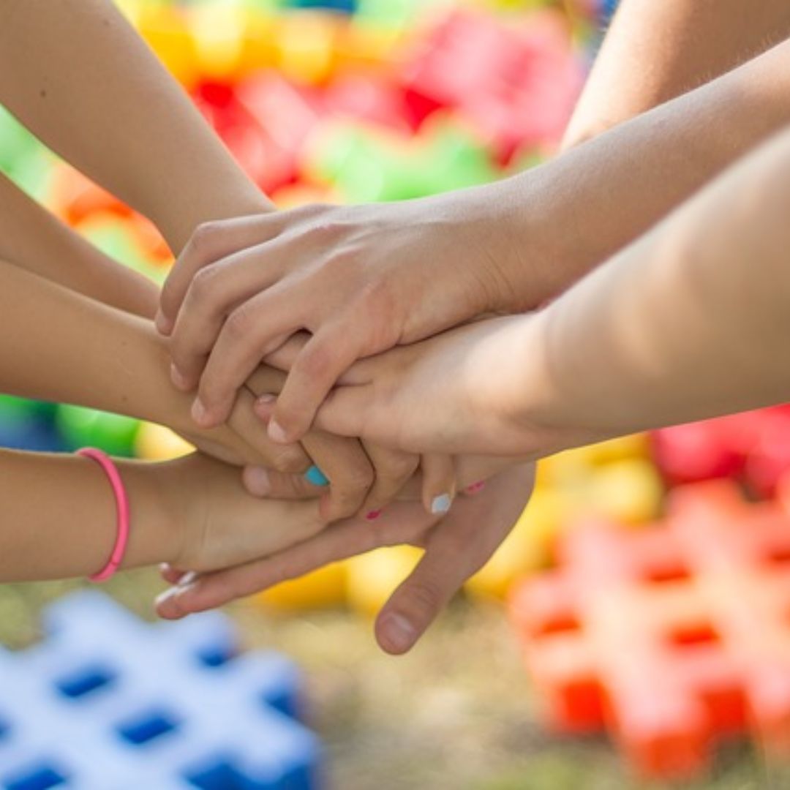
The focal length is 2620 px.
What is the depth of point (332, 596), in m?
1.574
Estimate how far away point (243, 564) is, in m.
1.210
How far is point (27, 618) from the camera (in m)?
1.583
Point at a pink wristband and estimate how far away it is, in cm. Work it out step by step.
Pixel: (119, 510)
Edge pixels: (105, 453), (115, 572)
Apparent size = √((115 - 105)² + (572 - 453)²) = 119 px
True size ≈ 5.3 cm
Depth = focal length × true size / apparent size = 2620 × 5.3 / 119 = 116.7 cm
